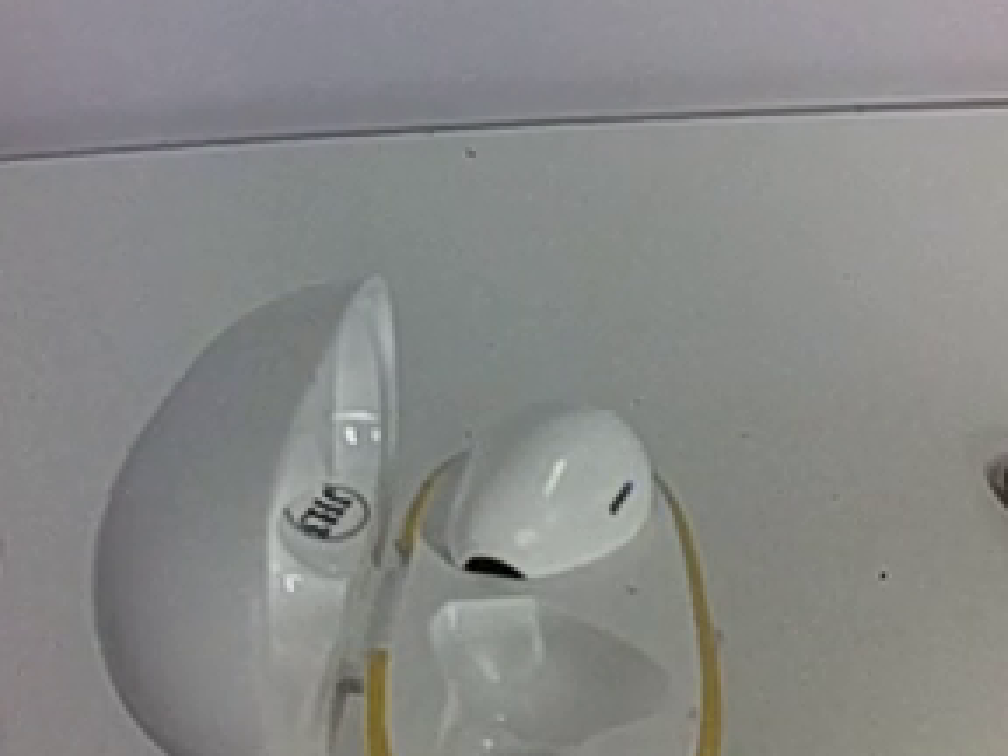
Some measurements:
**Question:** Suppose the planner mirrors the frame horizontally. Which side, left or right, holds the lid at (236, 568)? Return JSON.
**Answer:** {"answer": "right"}

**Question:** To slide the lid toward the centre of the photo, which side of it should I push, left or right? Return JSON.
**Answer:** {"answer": "left"}

